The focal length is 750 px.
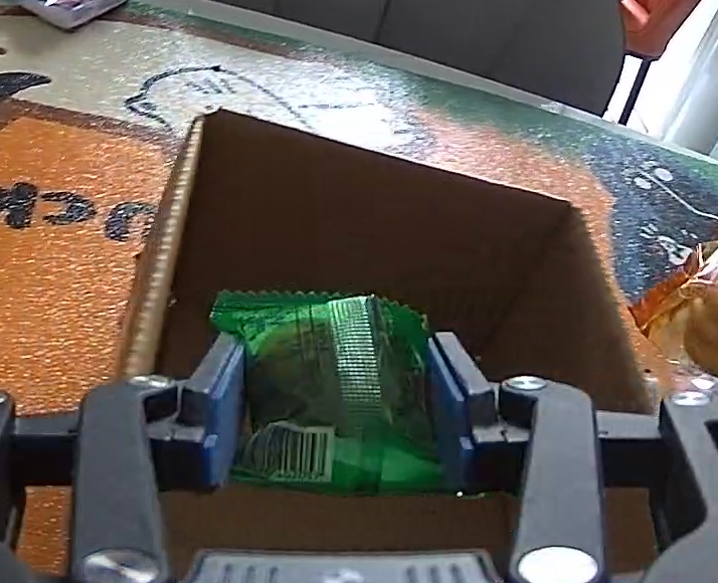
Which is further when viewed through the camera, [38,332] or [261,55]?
[261,55]

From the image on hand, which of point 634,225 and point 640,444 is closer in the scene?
point 640,444

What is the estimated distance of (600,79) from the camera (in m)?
0.688

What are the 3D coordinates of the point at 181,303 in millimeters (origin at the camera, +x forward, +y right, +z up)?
(308, -74, -6)

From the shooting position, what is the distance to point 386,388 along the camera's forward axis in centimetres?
14.0

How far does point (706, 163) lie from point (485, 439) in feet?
1.953

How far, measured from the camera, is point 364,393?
13.8 cm

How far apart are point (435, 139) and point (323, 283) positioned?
21.4 centimetres

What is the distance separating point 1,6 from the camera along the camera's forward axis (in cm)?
43.4

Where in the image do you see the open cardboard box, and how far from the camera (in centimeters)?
(379,205), 28.4 centimeters

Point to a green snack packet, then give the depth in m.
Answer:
(334, 391), 0.139 m

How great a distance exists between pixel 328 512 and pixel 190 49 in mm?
330

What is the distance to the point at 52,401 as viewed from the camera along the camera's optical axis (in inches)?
10.44

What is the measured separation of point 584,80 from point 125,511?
703mm

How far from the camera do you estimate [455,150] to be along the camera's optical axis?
483 mm

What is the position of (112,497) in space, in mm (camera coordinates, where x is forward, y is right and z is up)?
(75, -26, -23)

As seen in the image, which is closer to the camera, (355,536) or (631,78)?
(355,536)

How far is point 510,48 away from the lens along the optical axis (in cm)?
70.5

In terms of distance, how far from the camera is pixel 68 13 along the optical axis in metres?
0.432
